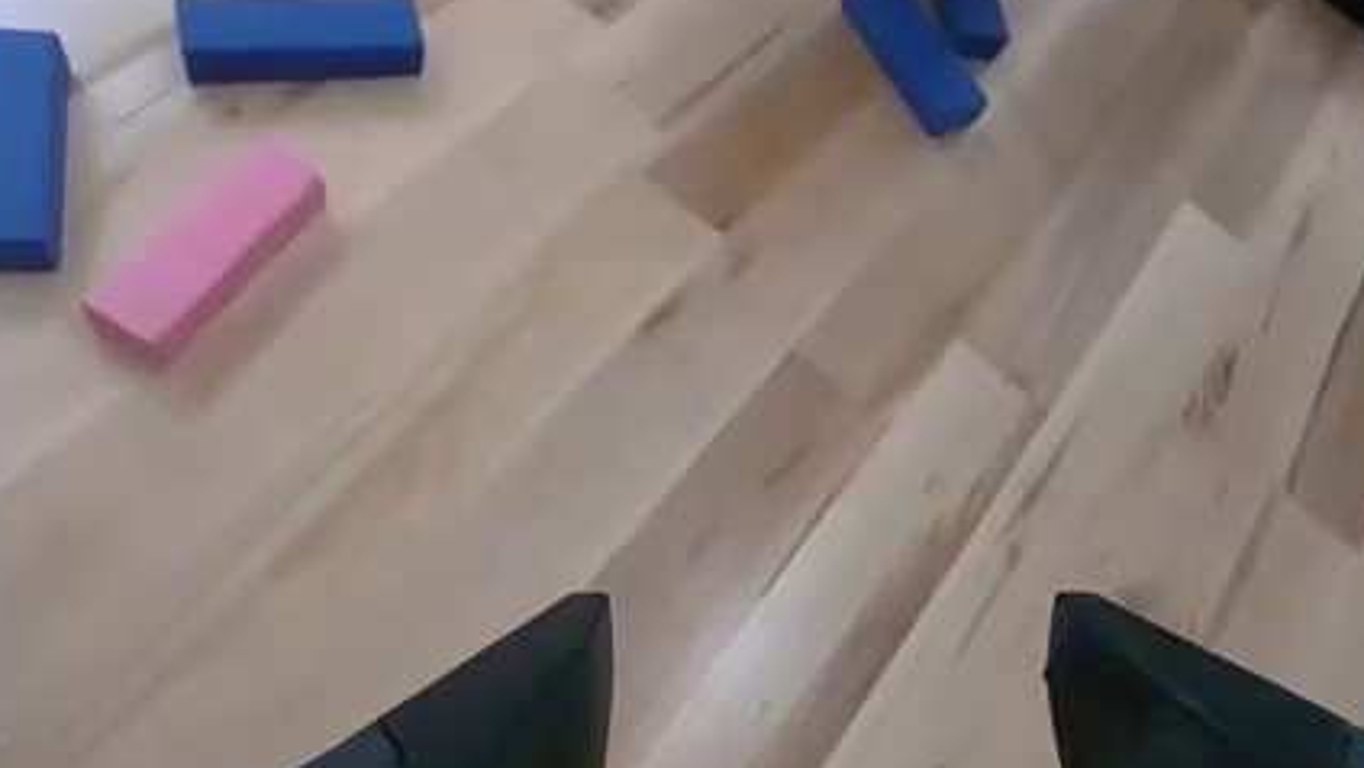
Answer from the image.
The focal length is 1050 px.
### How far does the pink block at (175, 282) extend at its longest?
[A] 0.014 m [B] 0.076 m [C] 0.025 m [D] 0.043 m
B

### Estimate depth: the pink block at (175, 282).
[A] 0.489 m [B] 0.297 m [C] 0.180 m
B

